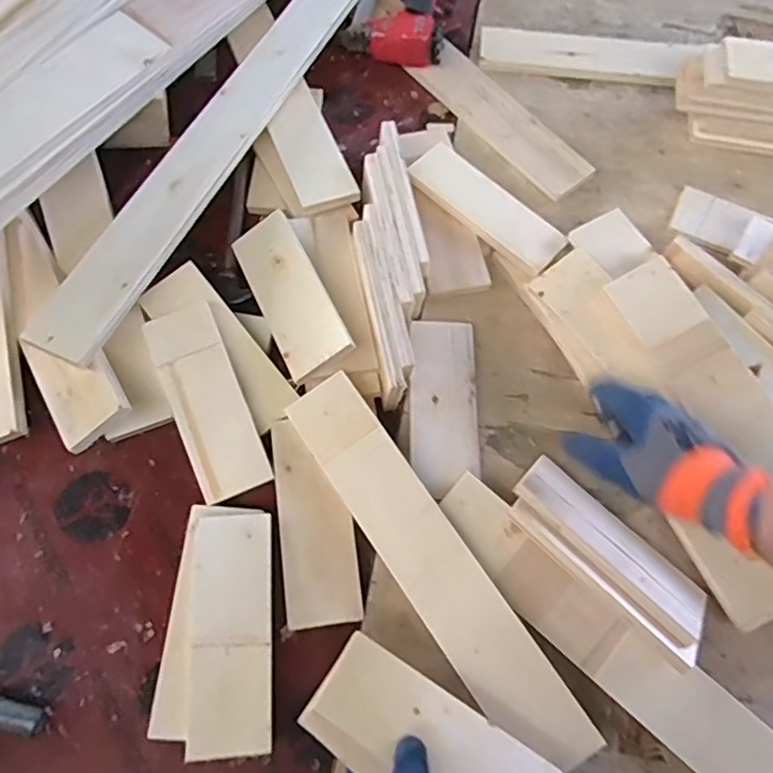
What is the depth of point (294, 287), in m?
0.628
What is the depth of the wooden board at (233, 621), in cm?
52.6
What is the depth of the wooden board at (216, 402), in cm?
60.0
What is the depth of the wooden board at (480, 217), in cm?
69.8
